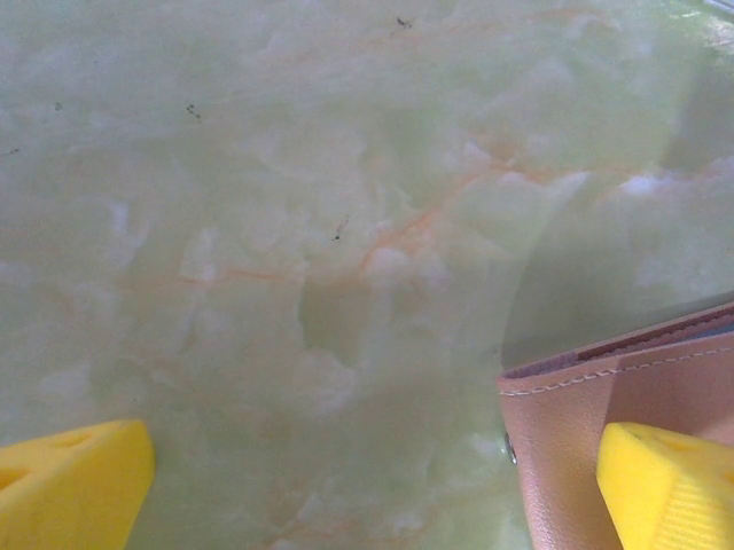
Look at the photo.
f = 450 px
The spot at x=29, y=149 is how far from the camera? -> The depth is 9.7 cm.
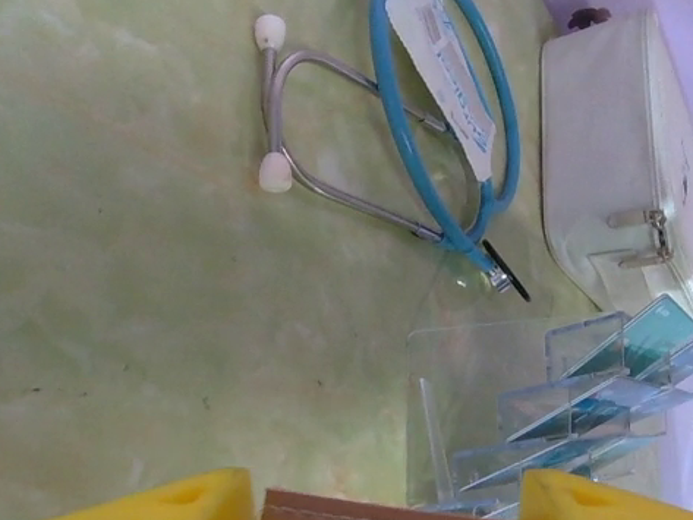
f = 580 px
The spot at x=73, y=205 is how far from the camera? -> The depth is 15.7 cm.
